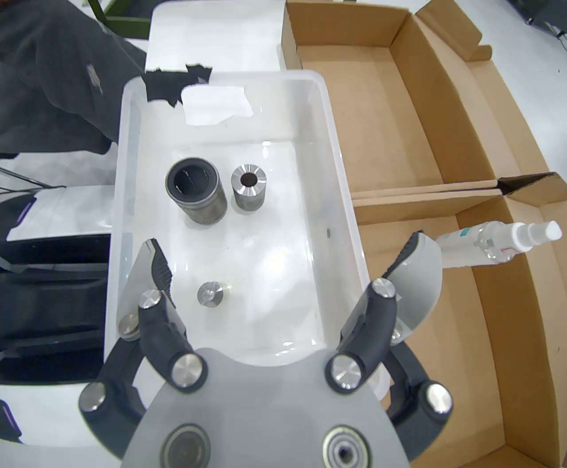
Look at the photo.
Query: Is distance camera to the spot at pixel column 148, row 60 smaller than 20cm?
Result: Nope.
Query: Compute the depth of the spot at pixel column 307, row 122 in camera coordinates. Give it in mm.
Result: Roughly 255mm from the viewpoint.
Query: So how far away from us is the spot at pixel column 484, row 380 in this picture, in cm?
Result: 23.6cm.
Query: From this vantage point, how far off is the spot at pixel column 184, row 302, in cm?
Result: Approximately 24.1cm.
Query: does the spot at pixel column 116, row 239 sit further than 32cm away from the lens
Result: Nope.
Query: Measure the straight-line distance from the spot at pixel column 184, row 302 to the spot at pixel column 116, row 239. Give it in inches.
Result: It's about 4.5in.
